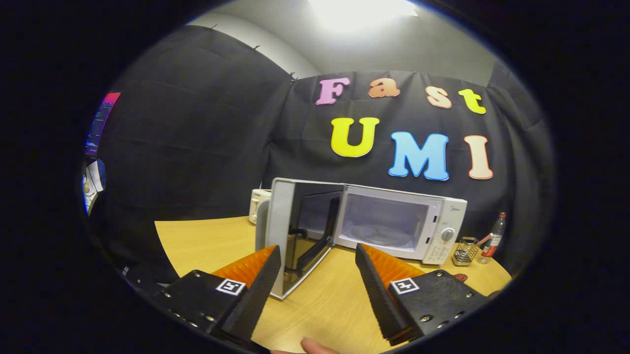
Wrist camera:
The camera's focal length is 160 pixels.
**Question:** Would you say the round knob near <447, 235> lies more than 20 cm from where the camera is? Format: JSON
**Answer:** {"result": true}

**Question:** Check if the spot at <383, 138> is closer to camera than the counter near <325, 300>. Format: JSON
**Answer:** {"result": false}

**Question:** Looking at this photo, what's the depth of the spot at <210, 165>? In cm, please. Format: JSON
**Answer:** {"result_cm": 76.3}

